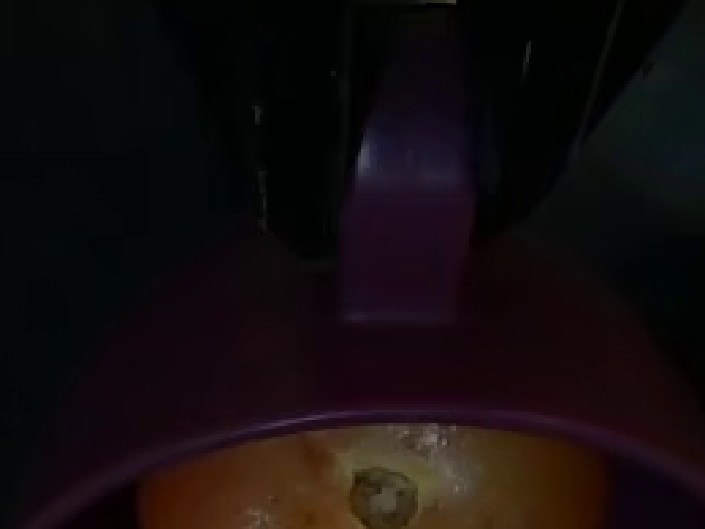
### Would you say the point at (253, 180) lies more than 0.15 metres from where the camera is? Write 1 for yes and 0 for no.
0

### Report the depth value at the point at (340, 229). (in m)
approx. 0.091 metres

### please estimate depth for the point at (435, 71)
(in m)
approx. 0.087 metres

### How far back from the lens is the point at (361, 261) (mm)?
approx. 92 millimetres

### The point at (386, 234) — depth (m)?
approx. 0.089 metres

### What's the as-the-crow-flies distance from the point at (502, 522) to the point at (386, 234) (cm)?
approx. 5.6 centimetres

